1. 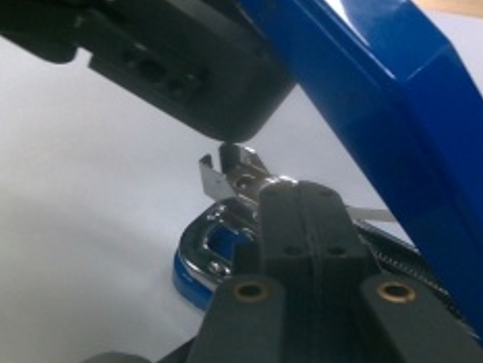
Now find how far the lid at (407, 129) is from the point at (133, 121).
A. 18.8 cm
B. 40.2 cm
A
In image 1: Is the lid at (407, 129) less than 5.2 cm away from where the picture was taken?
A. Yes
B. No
B
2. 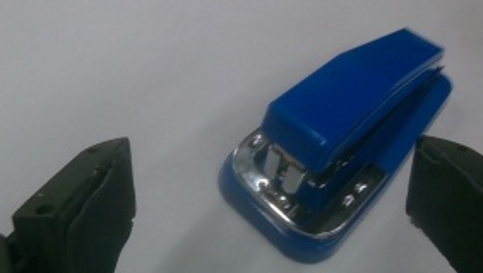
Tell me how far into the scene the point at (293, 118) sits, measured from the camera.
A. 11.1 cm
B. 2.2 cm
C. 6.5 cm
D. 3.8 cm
A
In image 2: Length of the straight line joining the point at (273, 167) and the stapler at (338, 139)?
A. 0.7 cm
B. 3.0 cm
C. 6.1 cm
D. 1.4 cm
B
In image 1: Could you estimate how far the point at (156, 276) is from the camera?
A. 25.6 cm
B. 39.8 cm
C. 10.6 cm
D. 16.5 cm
D
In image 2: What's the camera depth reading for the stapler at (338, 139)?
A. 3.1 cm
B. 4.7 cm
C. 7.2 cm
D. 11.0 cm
D
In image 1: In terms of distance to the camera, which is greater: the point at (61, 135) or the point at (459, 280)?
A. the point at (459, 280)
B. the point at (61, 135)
B
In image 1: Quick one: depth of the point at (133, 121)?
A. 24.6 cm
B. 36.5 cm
A
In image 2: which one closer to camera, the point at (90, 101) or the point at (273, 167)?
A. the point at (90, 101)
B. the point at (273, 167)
B
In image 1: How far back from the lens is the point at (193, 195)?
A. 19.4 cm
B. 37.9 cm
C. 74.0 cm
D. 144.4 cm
A
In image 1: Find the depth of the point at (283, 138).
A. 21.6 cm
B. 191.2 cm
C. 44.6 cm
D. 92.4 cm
A
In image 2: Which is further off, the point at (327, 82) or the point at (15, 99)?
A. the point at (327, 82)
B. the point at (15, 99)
B
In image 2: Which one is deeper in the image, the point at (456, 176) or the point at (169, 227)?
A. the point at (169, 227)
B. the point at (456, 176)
A
